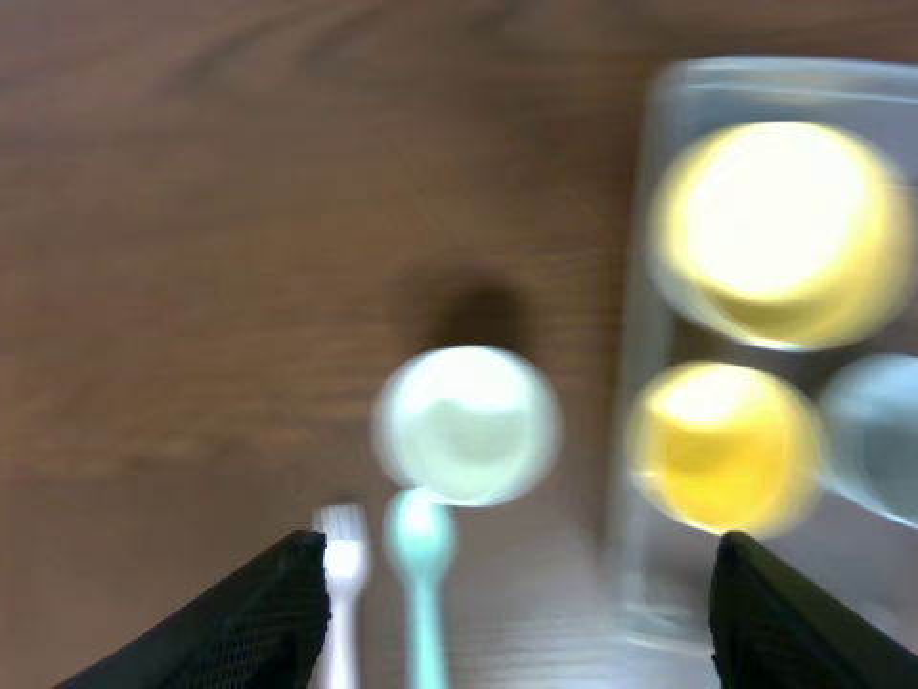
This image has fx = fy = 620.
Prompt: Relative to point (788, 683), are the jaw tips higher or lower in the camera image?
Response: In the camera image, the jaw tips appear higher than point (788, 683).

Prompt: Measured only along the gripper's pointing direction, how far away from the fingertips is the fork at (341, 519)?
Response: Estimated 219mm.

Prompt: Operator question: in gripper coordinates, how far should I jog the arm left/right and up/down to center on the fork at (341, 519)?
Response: Go 101mm to the left and 187mm down.

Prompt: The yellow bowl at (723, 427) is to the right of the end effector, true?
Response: Yes

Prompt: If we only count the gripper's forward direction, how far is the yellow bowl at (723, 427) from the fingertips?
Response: 209mm more.

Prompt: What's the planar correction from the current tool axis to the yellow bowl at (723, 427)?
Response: It's 115mm to the right and 114mm down.

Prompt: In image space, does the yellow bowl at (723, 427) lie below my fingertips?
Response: No.

